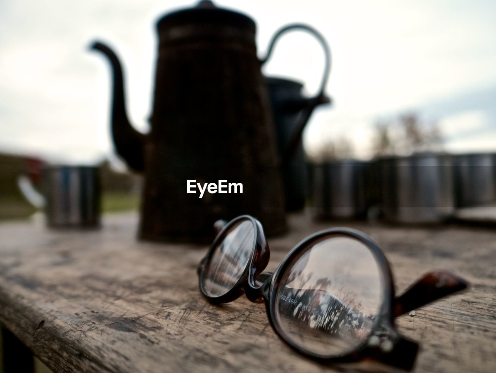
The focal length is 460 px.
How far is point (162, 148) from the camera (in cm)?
40.3
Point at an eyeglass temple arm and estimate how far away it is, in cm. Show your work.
Position in the image: (428, 290)
Edges: (393, 307), (460, 277)
Size in the image = √((460 − 393)² + (307 − 277)²) = 73 px
True size ≈ 2.7 cm
Depth = focal length × true size / size in the image = 460 × 2.7 / 73 = 17.0 cm
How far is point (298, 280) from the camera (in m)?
0.21
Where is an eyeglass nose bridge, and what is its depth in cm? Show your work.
Position in the image: (258, 287)
Edges: (252, 301), (266, 271)
Size in the image = √((266 − 252)² + (301 − 271)²) = 33 px
True size ≈ 1.5 cm
Depth = focal length × true size / size in the image = 460 × 1.5 / 33 = 20.9 cm
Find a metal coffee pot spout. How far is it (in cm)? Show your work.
Position in the image: (119, 116)
Edges: (104, 44), (136, 170)
Size in the image = √((136 − 104)² + (170 − 44)²) = 130 px
True size ≈ 13.3 cm
Depth = focal length × true size / size in the image = 460 × 13.3 / 130 = 47.1 cm
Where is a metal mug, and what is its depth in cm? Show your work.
Position in the image: (66, 195)
Edges: (18, 181), (99, 204)
Size in the image = √((99 − 18)² + (204 − 181)²) = 84 px
True size ≈ 10.4 cm
Depth = focal length × true size / size in the image = 460 × 10.4 / 84 = 57.0 cm
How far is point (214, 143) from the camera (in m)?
0.39
